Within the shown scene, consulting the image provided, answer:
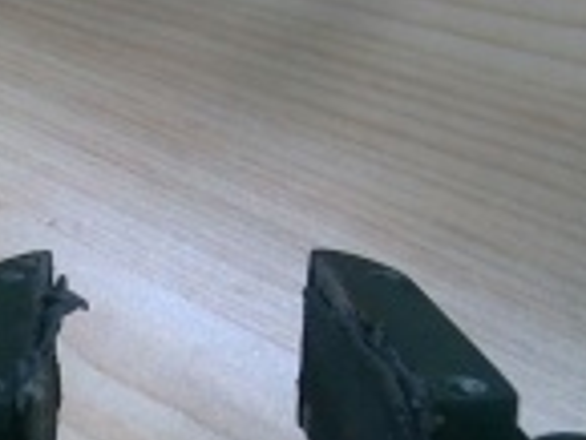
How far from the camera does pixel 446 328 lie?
0.086 meters

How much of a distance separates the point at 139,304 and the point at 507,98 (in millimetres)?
77

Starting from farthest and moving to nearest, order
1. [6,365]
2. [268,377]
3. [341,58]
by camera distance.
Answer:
1. [341,58]
2. [268,377]
3. [6,365]

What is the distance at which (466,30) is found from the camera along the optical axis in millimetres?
182

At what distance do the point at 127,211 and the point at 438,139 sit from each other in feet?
0.197

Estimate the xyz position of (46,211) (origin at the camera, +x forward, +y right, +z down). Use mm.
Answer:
(176, -51, -2)

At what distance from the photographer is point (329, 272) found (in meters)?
0.098

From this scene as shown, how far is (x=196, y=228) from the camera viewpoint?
0.170 metres

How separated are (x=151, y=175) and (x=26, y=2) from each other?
0.206ft

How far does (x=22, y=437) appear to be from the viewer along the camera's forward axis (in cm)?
7.2

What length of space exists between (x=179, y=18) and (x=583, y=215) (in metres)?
0.092

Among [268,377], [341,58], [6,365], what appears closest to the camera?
[6,365]

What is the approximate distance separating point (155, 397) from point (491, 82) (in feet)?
0.280

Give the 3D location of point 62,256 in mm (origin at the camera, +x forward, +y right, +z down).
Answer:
(170, -46, 7)

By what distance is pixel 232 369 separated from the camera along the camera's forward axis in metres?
0.155

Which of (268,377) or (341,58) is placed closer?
(268,377)

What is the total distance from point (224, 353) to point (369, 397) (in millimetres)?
75

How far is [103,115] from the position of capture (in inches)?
7.32

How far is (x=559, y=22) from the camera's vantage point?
18.0 cm

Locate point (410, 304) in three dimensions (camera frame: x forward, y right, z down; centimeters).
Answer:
(9.1, 1.1, 0.9)

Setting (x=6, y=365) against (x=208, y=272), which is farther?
(x=208, y=272)

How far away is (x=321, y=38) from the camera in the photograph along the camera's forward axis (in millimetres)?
187
